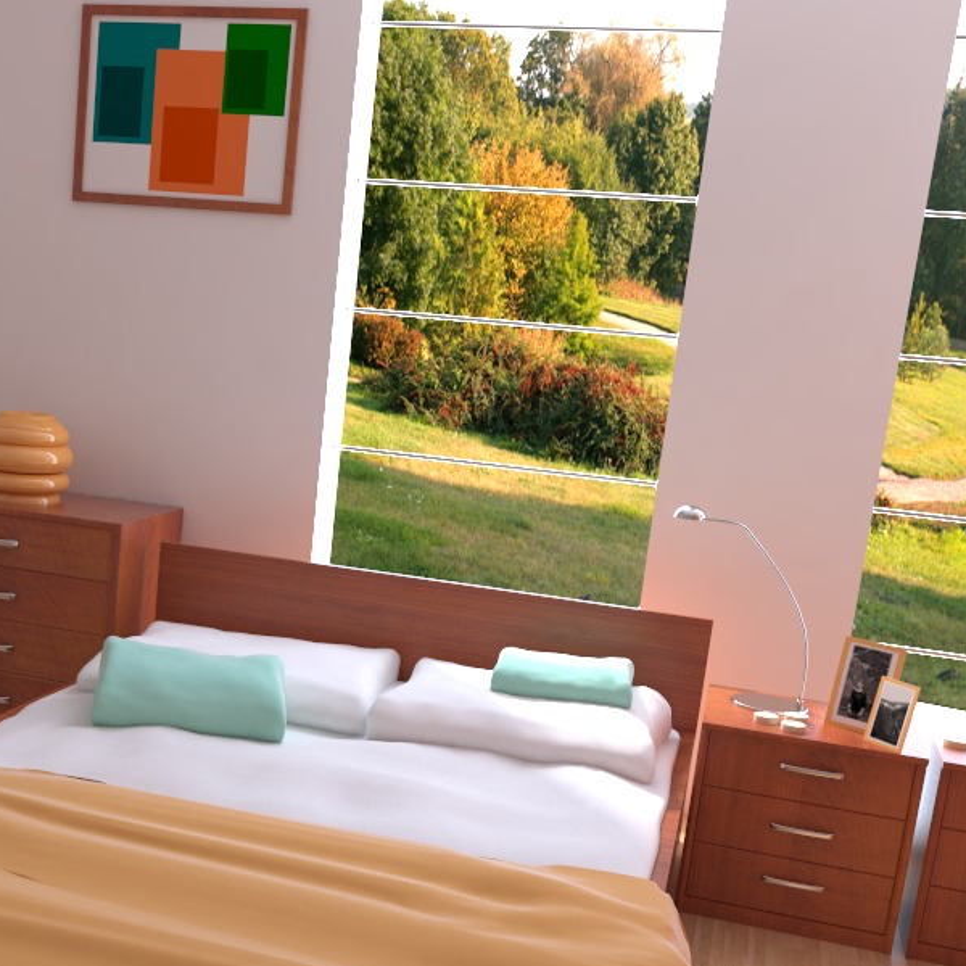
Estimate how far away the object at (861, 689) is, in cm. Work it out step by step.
Opposite edges: (876, 642), (853, 729)
Real size ≈ 19.0 cm
Apparent size = √((876 − 853)² + (729 − 642)²) = 90 px
Focal length ≈ 1430 px
Distance = focal length × real size / apparent size = 1430 × 19.0 / 90 = 301.9 cm
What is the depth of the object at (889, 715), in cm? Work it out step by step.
Opposite edges: (901, 681), (881, 746)
Real size ≈ 13.8 cm
Apparent size = √((901 − 881)² + (746 − 681)²) = 68 px
Distance = focal length × real size / apparent size = 1430 × 13.8 / 68 = 290.2 cm
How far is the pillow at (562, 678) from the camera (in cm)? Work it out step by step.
Opposite edges: (494, 667), (631, 684)
Real size ≈ 31.8 cm
Apparent size = √((631 − 494)² + (684 − 667)²) = 138 px
Distance = focal length × real size / apparent size = 1430 × 31.8 / 138 = 329.5 cm
